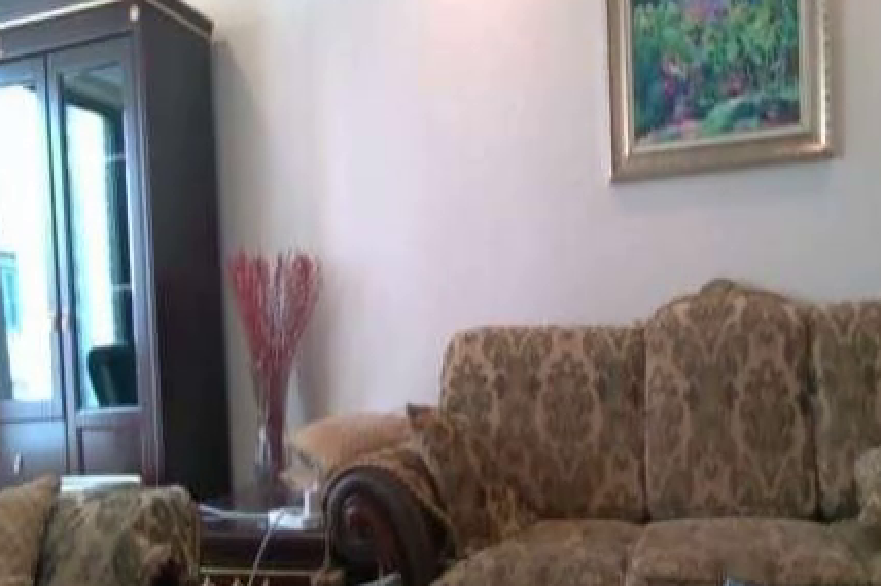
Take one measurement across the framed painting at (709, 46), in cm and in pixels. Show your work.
Physical size ≈ 77.2 cm
Endpoints: (610, 50), (828, 43)
Size in the image = √((828 - 610)² + (50 - 43)²) = 218 px
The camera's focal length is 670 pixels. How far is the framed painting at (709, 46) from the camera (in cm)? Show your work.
Depth = focal length × physical size / size in the image = 670 × 77.2 / 218 = 237.3 cm
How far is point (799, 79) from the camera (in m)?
2.387
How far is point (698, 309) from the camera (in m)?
2.275
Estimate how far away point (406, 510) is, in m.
1.853
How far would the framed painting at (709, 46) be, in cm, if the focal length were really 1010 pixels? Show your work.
Depth = focal length × physical size / size in the image = 1010 × 77.2 / 218 = 357.7 cm
